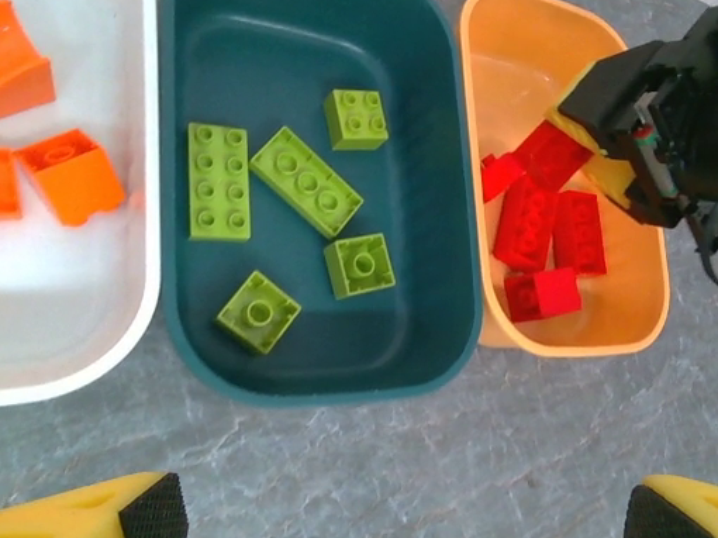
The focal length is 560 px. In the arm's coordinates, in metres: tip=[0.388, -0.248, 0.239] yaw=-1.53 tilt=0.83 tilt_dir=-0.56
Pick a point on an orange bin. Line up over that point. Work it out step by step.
Orange bin: at (528, 41)
Spot straight below the gripper: (183, 441)
Offset right in the image ≈ 0.218 m
Offset up in the image ≈ 0.282 m
Image right, in the arm's axes = (cos(yaw), sin(yaw)) = (cos(-1.53), sin(-1.53)) = (0.041, -0.999)
Image up, in the arm's axes = (-sin(yaw), cos(yaw)) = (0.999, 0.041)
Move = offset right × image right + offset up × image up = 0.218 × (0.041, -0.999) + 0.282 × (0.999, 0.041) = (0.291, -0.206) m
Goal = tip + move = (0.388, -0.248) + (0.291, -0.206) = (0.679, -0.454) m
Distance to move = √(0.291² + (-0.206)²) = 0.357 m
Lined up before the move (within 0.02 m)? 0.357 ≥ 0.02, so no
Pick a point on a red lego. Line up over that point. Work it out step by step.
Red lego: at (579, 227)
Spot straight below the gripper: (183, 441)
Offset right in the image ≈ 0.265 m
Offset up in the image ≈ 0.147 m
Image right, in the arm's axes = (cos(yaw), sin(yaw)) = (cos(-1.53), sin(-1.53)) = (0.041, -0.999)
Image up, in the arm's axes = (-sin(yaw), cos(yaw)) = (0.999, 0.041)
Move = offset right × image right + offset up × image up = 0.265 × (0.041, -0.999) + 0.147 × (0.999, 0.041) = (0.158, -0.259) m
Goal = tip + move = (0.388, -0.248) + (0.158, -0.259) = (0.546, -0.507) m
Distance to move = √(0.158² + (-0.259)²) = 0.303 m
Lined up before the move (within 0.02 m)? 0.303 ≥ 0.02, so no
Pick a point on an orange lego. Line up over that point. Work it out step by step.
Orange lego: at (69, 166)
Spot straight below the gripper: (183, 441)
Offset right in the image ≈ -0.063 m
Offset up in the image ≈ 0.125 m
Image right, in the arm's axes = (cos(yaw), sin(yaw)) = (cos(-1.53), sin(-1.53)) = (0.041, -0.999)
Image up, in the arm's axes = (-sin(yaw), cos(yaw)) = (0.999, 0.041)
Move = offset right × image right + offset up × image up = -0.063 × (0.041, -0.999) + 0.125 × (0.999, 0.041) = (0.122, 0.068) m
Goal = tip + move = (0.388, -0.248) + (0.122, 0.068) = (0.510, -0.180) m
Distance to move = √(0.122² + 0.068²) = 0.140 m
Lined up before the move (within 0.02 m)? 0.140 ≥ 0.02, so no
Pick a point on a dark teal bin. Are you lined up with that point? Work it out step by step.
Dark teal bin: at (266, 33)
Spot straight below the gripper: (183, 441)
Offset right in the image ≈ 0.031 m
Offset up in the image ≈ 0.242 m
Image right, in the arm's axes = (cos(yaw), sin(yaw)) = (cos(-1.53), sin(-1.53)) = (0.041, -0.999)
Image up, in the arm's axes = (-sin(yaw), cos(yaw)) = (0.999, 0.041)
Move = offset right × image right + offset up × image up = 0.031 × (0.041, -0.999) + 0.242 × (0.999, 0.041) = (0.243, -0.021) m
Goal = tip + move = (0.388, -0.248) + (0.243, -0.021) = (0.631, -0.269) m
Distance to move = √(0.243² + (-0.021)²) = 0.244 m
Lined up (within 0.02 m)? 0.244 ≥ 0.02, so no
